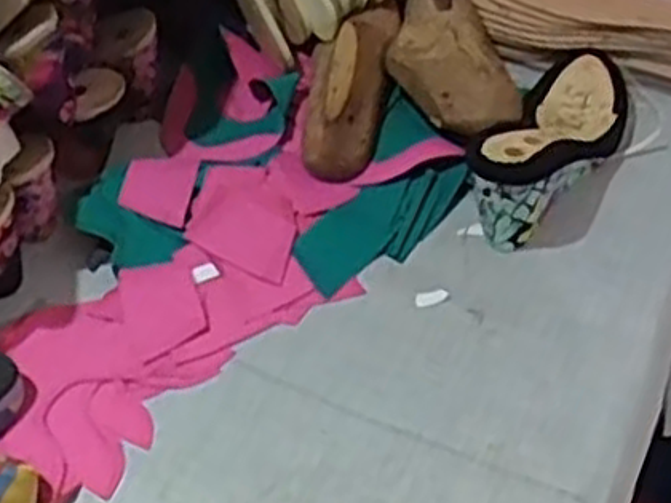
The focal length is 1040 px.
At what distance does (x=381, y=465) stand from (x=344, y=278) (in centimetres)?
16.0

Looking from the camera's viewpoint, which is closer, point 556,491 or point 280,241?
point 556,491

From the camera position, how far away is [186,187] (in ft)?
2.692

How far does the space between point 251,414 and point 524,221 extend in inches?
9.40

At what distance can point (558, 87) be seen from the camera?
862mm

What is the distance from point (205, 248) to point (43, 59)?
17.7 cm

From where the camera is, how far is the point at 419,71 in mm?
836

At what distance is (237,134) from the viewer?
0.892 m

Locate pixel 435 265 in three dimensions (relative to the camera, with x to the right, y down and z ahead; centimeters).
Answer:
(7.4, 1.1, 77.7)

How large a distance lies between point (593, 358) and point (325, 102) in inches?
11.07

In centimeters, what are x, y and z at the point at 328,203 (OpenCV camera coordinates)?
(-0.6, -3.8, 81.7)

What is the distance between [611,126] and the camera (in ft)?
2.682

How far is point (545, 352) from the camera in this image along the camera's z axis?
72.0 centimetres

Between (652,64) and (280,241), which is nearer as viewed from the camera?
(280,241)

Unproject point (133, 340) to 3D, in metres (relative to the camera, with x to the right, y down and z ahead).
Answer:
(-0.144, 0.064, 0.734)

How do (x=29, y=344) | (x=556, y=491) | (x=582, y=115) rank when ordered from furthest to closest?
1. (x=582, y=115)
2. (x=29, y=344)
3. (x=556, y=491)

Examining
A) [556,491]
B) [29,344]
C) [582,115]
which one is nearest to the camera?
[556,491]

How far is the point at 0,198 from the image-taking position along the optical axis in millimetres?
731

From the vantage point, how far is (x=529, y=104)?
32.91 inches

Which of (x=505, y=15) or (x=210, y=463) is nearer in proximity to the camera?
(x=210, y=463)

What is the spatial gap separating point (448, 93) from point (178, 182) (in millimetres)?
225

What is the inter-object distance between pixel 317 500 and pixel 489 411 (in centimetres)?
13.0

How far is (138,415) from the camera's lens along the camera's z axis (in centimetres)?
69.8
